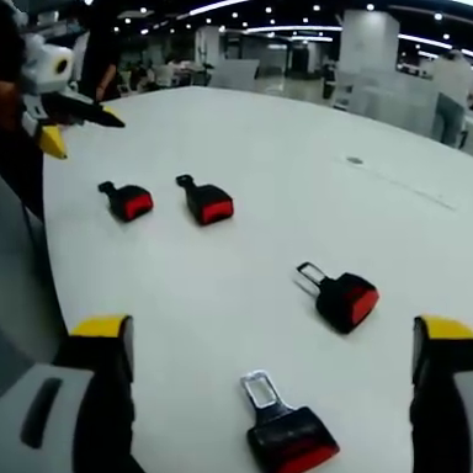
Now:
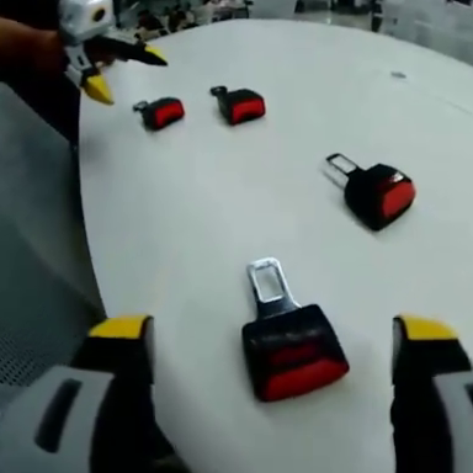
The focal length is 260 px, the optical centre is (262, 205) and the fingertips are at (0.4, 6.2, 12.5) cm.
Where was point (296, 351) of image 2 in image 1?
[298, 444]
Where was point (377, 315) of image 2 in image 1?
[354, 407]
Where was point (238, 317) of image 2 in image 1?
[239, 422]
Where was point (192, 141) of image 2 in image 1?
[164, 239]
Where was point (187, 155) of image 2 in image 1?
[161, 257]
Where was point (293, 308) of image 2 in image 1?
[288, 411]
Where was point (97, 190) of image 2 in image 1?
[73, 285]
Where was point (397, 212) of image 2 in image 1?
[363, 316]
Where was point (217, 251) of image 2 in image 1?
[207, 364]
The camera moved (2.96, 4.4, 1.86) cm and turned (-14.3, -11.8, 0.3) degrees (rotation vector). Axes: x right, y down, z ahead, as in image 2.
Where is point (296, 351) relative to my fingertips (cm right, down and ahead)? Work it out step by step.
Match in image 1: (298, 444)
Lens distortion: too large to triangulate
Depth by eye ≈ 10.7 cm
Right of the camera ≈ 1.5 cm
Down from the camera ≈ 6.8 cm
Offset = (right, down, depth) - fingertips = (1.5, 6.8, 10.7) - (0.4, 6.2, 12.5) = (1.1, 0.6, -1.8) cm
Between the fingers? yes
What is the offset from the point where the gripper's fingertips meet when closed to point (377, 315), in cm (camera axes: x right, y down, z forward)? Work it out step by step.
Match in image 1: (354, 407)
Lens distortion: too large to triangulate
Depth by eye ≈ 14.3 cm
Right of the camera ≈ 7.3 cm
Down from the camera ≈ 7.0 cm
Offset = (right, down, depth) - fingertips = (7.3, 7.0, 14.3) - (0.4, 6.2, 12.5) = (6.9, 0.8, 1.8) cm
Between the fingers? no
